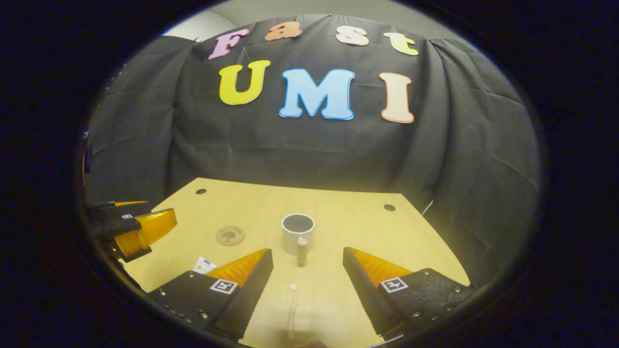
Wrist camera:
how about the point at (328, 143), is it farther than 500 millimetres from the camera
Write 1 for yes and 0 for no. 1
How much more distant than the point at (402, 224) is the point at (375, 141) in mm? Use a full sentence. Seen from the camera, the point at (375, 141) lies further off than the point at (402, 224) by about 177 millimetres.
which is deeper the point at (303, 250) or the point at (298, 109)
Use a full sentence. Of the two, the point at (303, 250) and the point at (298, 109), the farther is the point at (298, 109).
Along the viewing direction, how far away is the point at (240, 77) in mm? Use a full sentence. The distance between the lens and the point at (240, 77) is 630 millimetres.
Distance of the point at (303, 250) relative to the point at (298, 109) in mm? Use a full sentence. The real-world distance between the point at (298, 109) and the point at (303, 250) is approximately 674 millimetres.
